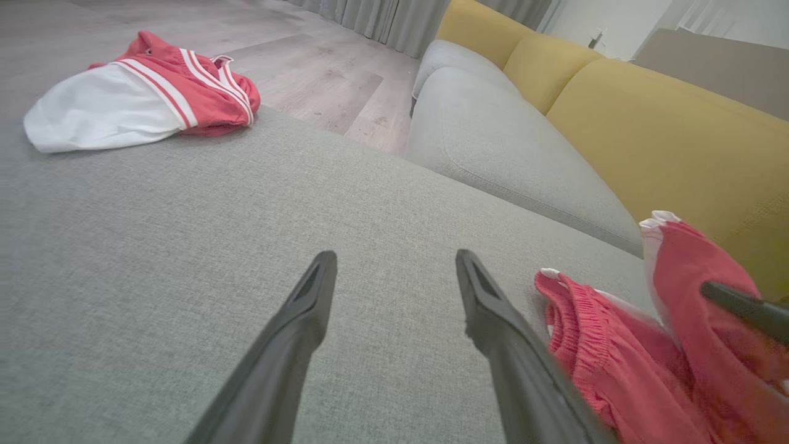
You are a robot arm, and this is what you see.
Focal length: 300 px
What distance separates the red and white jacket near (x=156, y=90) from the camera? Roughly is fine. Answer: The depth is 27 centimeters.
